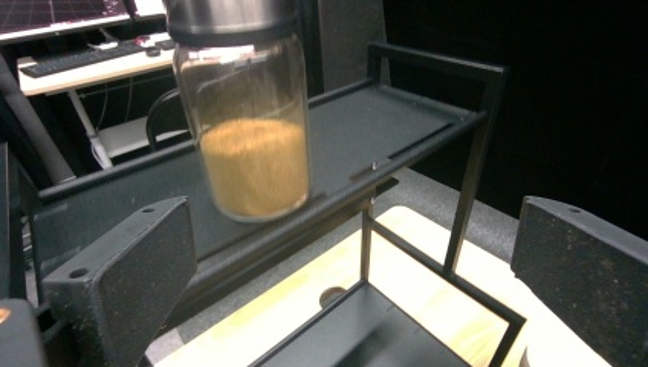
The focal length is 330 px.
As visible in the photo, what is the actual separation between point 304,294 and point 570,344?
0.35 metres

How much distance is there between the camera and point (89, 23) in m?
1.58

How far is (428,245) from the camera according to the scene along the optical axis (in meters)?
0.58

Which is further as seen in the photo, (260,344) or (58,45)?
(58,45)

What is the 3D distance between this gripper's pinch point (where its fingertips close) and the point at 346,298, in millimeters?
379

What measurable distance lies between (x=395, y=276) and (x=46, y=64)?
1.78 meters

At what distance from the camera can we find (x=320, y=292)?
0.52 meters

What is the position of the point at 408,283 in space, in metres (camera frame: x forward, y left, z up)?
(0.494, -0.126, -0.149)

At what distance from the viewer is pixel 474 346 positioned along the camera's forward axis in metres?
0.41

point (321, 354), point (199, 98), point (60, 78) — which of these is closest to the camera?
point (199, 98)

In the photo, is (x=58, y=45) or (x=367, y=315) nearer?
(x=367, y=315)

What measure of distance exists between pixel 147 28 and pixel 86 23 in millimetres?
273

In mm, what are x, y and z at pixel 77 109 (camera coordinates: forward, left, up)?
(1568, 1178, 355)

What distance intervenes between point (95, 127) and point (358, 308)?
1.90 metres

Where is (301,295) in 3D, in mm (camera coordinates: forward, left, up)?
(513, 35, -173)

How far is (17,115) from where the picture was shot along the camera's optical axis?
164.8 cm

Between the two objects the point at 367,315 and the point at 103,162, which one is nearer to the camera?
the point at 367,315

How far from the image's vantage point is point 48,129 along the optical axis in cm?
165.7

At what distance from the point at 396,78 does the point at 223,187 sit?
1160mm

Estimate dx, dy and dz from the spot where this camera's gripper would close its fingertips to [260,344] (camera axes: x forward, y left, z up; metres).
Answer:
(0.342, 0.097, -0.215)

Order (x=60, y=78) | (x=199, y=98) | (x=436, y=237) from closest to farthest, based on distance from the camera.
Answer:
(x=199, y=98), (x=436, y=237), (x=60, y=78)

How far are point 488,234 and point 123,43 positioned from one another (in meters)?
1.92

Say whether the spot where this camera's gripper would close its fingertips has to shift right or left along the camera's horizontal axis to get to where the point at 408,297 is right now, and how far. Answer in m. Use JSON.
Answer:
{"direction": "right", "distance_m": 0.111}

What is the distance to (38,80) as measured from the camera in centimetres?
133.9

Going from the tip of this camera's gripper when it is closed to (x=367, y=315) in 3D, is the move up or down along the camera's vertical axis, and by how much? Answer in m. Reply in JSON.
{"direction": "down", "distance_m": 0.167}

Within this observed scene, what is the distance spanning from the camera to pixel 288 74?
191 mm

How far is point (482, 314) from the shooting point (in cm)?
44.2
